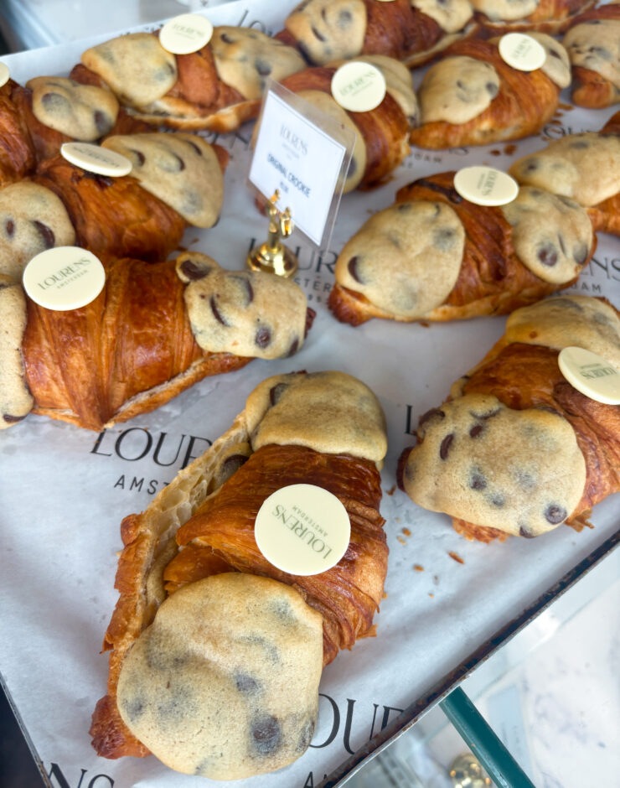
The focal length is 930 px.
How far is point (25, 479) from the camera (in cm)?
41.8
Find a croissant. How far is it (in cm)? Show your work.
Location: (228, 550)
Endpoints: (161, 758), (338, 372)
Size in pixels = sqrt((338 - 161)^2 + (758 - 372)^2) = 425 px
True size ≈ 16.4 cm
Depth = focal length * true size / size in pixels = 930 * 16.4 / 425 = 35.9 cm
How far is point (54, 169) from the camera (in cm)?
45.1
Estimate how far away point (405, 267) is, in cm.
45.3
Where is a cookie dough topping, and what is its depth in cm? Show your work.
Location: (226, 678)
Endpoints: (157, 757), (298, 593)
Size in pixels = sqrt((298 - 157)^2 + (757 - 593)^2) = 216 px
True size ≈ 7.5 cm
Depth = focal length * true size / size in pixels = 930 * 7.5 / 216 = 32.3 cm
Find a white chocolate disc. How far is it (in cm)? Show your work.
Location: (302, 529)
Endpoints: (255, 521), (350, 537)
Size in pixels = sqrt((350 - 255)^2 + (537 - 521)^2) = 96 px
True size ≈ 3.5 cm
Depth = focal length * true size / size in pixels = 930 * 3.5 / 96 = 33.9 cm
